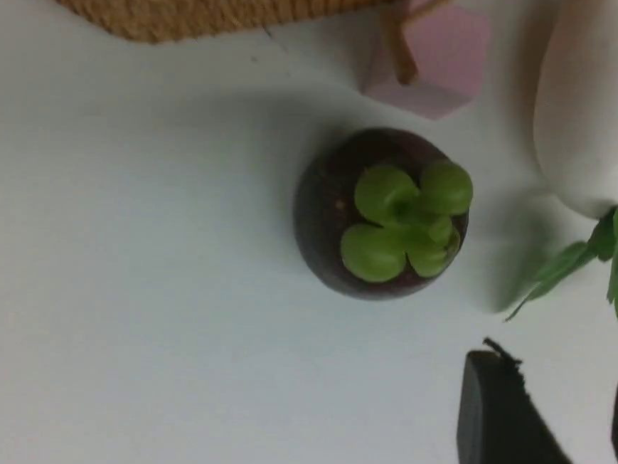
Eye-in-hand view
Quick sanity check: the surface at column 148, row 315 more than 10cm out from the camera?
Yep
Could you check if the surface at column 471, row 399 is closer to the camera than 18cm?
Yep
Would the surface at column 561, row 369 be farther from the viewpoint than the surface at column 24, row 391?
Yep
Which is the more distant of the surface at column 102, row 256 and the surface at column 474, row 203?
The surface at column 474, row 203
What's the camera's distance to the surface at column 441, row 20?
23.3cm
